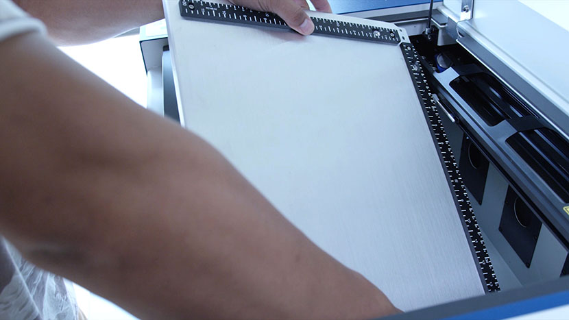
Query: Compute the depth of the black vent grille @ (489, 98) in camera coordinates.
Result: 107.5 centimetres
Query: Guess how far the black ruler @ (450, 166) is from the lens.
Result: 96.4 centimetres
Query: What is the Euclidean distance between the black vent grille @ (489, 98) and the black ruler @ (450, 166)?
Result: 16.3 centimetres
